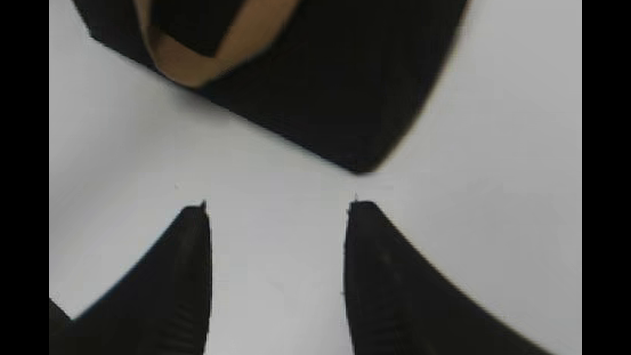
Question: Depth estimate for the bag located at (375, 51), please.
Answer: 0.306 m or so.

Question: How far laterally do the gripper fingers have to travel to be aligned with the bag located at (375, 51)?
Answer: Best guess: 0.055 m right.

